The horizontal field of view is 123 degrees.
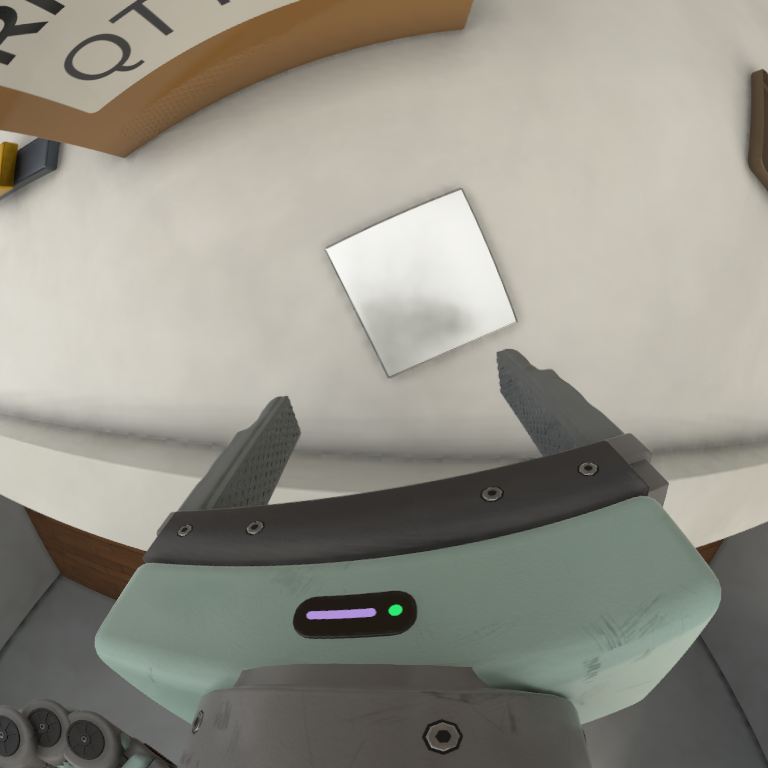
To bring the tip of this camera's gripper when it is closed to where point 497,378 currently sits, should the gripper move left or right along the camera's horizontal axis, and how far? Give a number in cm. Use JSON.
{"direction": "right", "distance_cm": 7.7}

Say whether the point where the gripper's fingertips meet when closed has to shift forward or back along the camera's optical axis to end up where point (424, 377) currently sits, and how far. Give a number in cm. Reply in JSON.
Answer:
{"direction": "forward", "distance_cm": 6.6}

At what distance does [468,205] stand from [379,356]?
0.386 ft

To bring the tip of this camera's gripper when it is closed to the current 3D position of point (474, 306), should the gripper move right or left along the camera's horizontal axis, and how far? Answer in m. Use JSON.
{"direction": "right", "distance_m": 0.055}

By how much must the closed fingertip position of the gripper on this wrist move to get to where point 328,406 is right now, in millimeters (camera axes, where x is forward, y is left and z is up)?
(75, 46, -11)

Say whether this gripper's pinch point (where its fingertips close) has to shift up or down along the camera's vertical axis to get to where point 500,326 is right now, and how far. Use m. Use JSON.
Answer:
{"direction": "up", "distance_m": 0.045}

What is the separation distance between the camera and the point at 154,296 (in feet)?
0.771

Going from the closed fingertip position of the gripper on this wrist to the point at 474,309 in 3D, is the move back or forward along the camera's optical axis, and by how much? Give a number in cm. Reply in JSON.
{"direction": "forward", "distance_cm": 4.5}

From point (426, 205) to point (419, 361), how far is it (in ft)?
0.342

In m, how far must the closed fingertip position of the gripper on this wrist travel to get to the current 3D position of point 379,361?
0.063

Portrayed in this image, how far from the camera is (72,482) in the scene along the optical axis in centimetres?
24.1

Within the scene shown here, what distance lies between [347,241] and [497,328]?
11.5cm

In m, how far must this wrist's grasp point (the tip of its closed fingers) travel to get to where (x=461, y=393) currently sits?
0.086

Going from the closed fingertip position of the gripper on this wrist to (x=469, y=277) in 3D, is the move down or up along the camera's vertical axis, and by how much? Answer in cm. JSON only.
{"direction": "up", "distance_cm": 7.5}

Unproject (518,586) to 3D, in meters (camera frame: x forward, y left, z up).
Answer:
(0.043, -0.019, -0.029)

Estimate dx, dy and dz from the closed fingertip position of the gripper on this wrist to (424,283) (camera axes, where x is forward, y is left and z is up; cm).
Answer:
(4.0, -2.1, 7.1)

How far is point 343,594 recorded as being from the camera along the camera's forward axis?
50 millimetres

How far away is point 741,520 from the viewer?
0.246 metres

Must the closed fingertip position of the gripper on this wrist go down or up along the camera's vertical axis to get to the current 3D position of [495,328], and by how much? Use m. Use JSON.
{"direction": "up", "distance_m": 0.043}

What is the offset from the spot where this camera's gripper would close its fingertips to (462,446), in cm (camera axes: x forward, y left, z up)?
(8.4, -5.5, -4.3)
